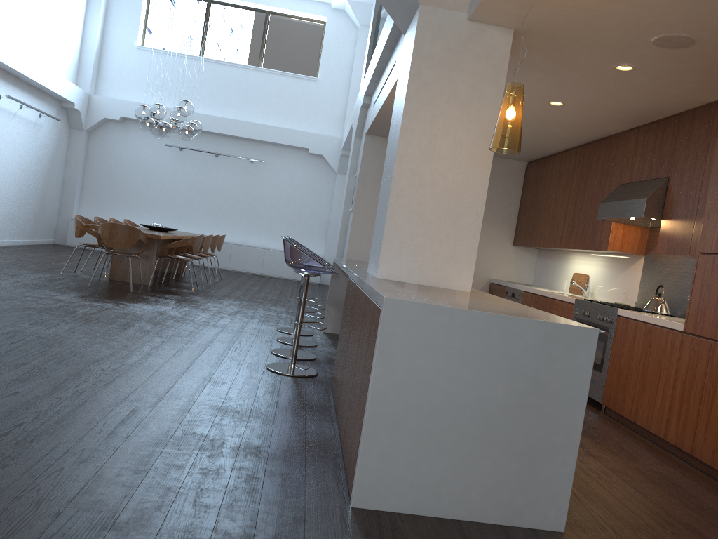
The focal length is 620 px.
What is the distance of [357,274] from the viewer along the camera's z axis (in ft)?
12.9

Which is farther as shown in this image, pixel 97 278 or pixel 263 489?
pixel 97 278

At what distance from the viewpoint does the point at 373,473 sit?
8.21ft

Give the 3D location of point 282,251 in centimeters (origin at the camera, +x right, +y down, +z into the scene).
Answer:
(-171, -40, 1395)

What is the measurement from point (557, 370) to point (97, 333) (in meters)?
3.88

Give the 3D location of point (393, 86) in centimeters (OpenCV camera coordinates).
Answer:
(31, -165, 562)

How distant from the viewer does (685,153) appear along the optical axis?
15.9 feet

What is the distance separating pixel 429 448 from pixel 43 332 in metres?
3.54

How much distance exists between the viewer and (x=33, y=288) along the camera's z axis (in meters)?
6.85

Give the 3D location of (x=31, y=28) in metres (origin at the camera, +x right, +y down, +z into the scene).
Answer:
(-5.89, -4.33, 11.17)

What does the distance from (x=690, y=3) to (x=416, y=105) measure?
151 centimetres

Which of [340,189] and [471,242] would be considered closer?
[471,242]

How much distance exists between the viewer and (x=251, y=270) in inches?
548

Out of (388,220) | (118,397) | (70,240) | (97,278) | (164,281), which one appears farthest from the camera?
(70,240)

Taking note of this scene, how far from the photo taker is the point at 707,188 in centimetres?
450

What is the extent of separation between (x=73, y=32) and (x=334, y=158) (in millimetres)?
6037

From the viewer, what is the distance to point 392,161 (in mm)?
3959

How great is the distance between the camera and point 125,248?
25.8 feet

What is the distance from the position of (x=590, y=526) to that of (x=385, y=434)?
40.0 inches

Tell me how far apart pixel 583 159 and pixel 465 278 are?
138 inches

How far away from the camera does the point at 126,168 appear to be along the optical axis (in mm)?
14020

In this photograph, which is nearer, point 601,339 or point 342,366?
point 342,366

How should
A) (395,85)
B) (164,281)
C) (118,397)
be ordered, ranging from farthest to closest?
(164,281) → (395,85) → (118,397)
